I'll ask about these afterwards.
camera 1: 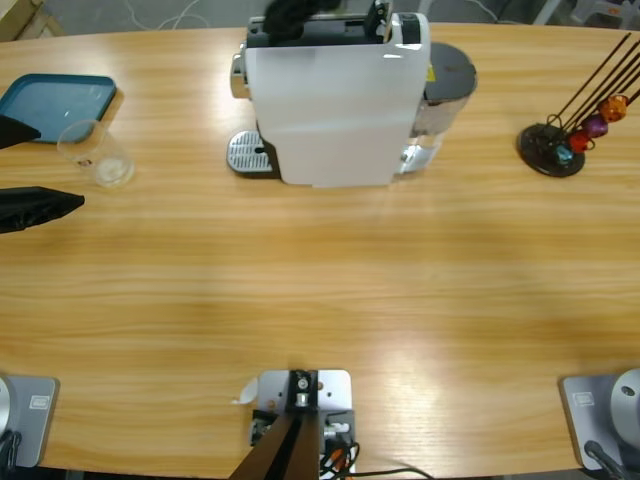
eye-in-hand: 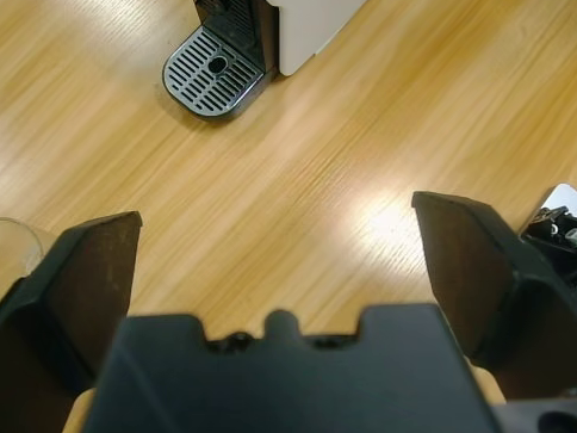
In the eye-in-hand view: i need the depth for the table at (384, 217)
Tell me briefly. Somewhere near 34.9 cm.
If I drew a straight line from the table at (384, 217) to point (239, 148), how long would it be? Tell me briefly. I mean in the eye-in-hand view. 16.0 cm
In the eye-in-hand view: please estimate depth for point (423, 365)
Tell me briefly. Somewhere near 5.0 cm.
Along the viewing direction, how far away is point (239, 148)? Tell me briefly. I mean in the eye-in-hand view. That's 36.0 cm.
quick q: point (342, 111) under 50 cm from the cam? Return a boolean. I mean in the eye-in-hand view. true
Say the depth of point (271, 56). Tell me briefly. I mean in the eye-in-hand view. I'd estimate 33.5 cm.
